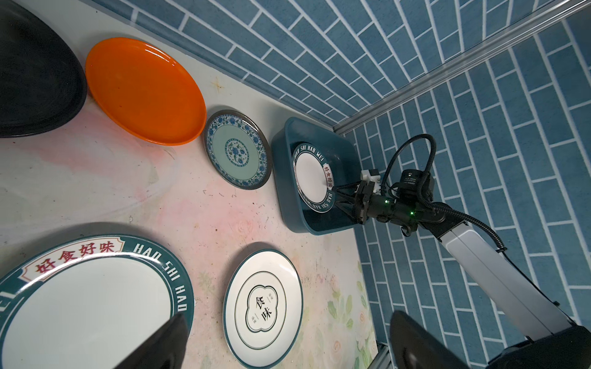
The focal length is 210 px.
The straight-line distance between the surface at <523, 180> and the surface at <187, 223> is 28.6 inches.
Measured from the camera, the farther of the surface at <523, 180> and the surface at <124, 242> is the surface at <523, 180>.
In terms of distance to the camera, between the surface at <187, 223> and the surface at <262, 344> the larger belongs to the surface at <262, 344>.
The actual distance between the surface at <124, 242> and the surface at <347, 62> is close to 21.8 inches.
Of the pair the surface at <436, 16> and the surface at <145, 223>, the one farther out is the surface at <436, 16>.
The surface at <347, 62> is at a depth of 19.6 inches.
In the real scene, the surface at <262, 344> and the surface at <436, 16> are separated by 27.0 inches, point to point.
